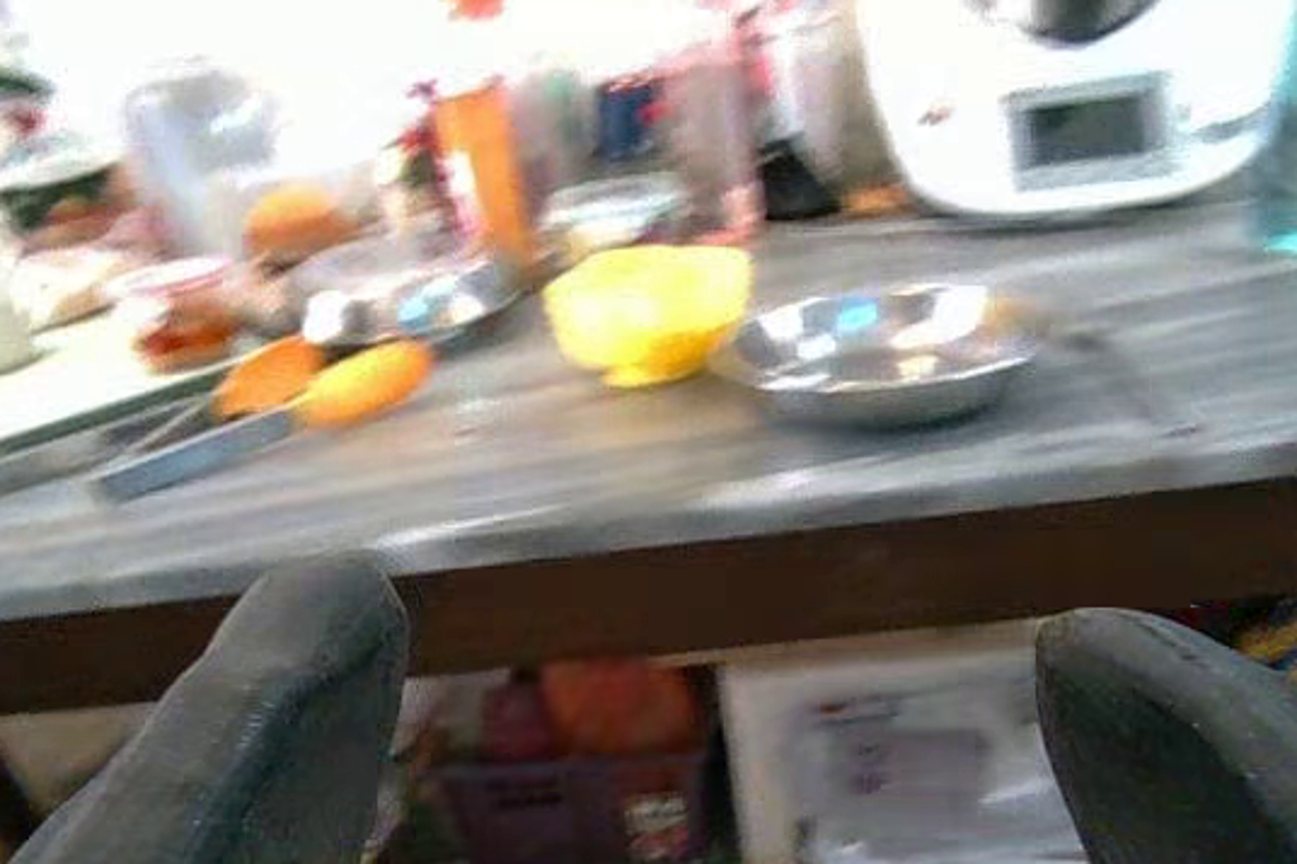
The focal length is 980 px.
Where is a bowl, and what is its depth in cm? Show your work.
Location: (640, 313)
Edges: (548, 315), (741, 315)
Span in pixels = 741 - 548 = 193 px
True span ≈ 10.6 cm
Depth = focal length * true span / span in pixels = 980 * 10.6 / 193 = 53.8 cm
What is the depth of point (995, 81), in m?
0.737
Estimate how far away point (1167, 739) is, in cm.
7.8
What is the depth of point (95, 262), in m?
0.885
